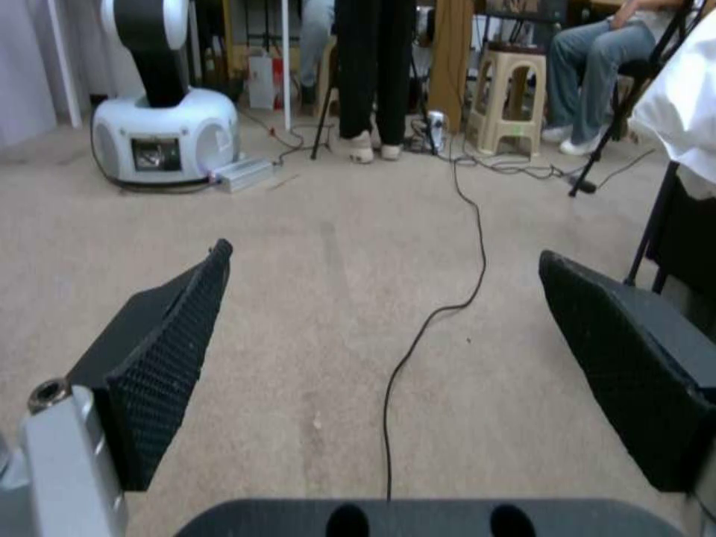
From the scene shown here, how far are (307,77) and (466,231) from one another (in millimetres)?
1673

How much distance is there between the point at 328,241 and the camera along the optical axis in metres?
1.21

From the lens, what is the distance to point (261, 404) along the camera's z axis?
27.36 inches

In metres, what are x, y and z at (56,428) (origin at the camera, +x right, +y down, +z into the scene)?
(-0.052, 0.020, 0.062)

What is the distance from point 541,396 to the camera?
29.23 inches

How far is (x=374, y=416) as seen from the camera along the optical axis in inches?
26.96

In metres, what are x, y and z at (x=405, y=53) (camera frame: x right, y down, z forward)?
(0.215, -0.805, 1.791)

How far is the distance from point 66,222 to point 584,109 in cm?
265.6

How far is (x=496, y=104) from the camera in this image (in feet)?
6.88

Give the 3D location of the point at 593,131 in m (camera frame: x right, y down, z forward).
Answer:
(1.447, -0.661, 2.279)

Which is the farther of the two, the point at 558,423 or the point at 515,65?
the point at 515,65

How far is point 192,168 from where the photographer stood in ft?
4.79

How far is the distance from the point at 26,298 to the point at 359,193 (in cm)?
109.3

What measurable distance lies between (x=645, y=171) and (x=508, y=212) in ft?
3.99

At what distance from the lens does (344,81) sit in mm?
1791

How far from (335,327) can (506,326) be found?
1.399 ft

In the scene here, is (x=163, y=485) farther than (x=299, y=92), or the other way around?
(x=299, y=92)

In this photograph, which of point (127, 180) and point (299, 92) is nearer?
point (127, 180)

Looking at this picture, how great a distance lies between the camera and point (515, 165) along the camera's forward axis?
2.05m

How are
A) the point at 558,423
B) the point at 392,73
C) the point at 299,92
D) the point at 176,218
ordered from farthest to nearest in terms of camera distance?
the point at 299,92
the point at 392,73
the point at 176,218
the point at 558,423

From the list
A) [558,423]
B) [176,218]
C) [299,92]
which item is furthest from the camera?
[299,92]

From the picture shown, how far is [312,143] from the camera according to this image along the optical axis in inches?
82.44

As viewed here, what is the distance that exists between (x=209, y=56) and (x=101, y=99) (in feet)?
4.70
